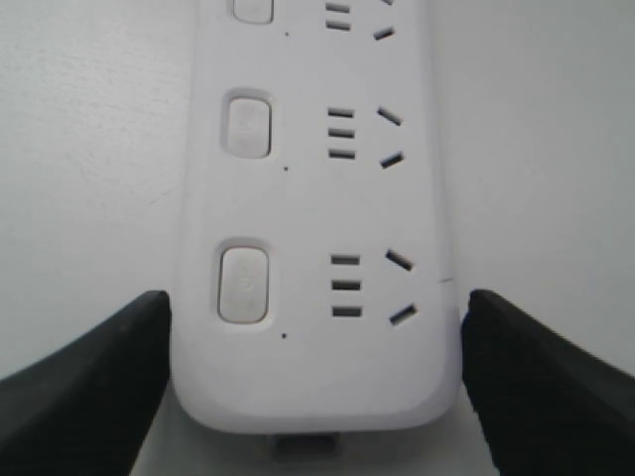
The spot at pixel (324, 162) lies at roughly 0.128 m from the camera.
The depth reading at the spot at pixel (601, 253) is 0.167 m.
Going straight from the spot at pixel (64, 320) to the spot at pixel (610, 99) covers 0.201 m.
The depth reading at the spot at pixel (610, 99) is 0.188 m.
